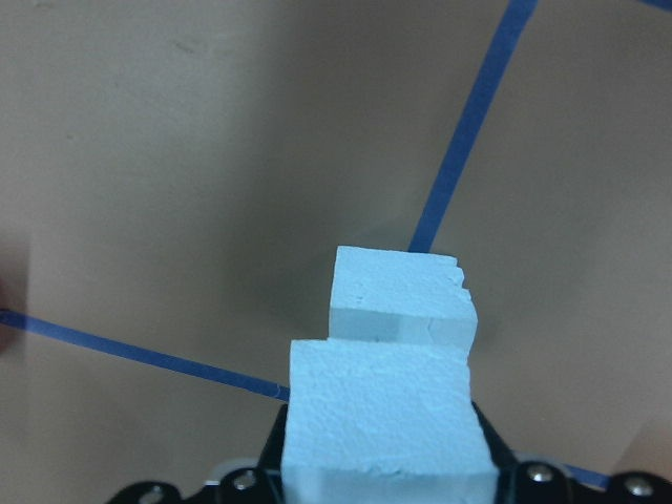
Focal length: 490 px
Pixel (55,101) and pixel (210,449): which is further from the camera?
1) pixel (55,101)
2) pixel (210,449)
2)
please estimate depth for pixel (608,118)
1) 3.7 in
2) 8.1 in
3) 17.9 in
4) 1.7 in
2)
From this vantage point, how far off is pixel (154,248)?
1) 29.2 in
2) 20.2 in
3) 14.0 in
4) 9.7 in
4)
how far away is pixel (303,113) from the camera in this shot
1) 8.4 in
2) 3.9 in
1)
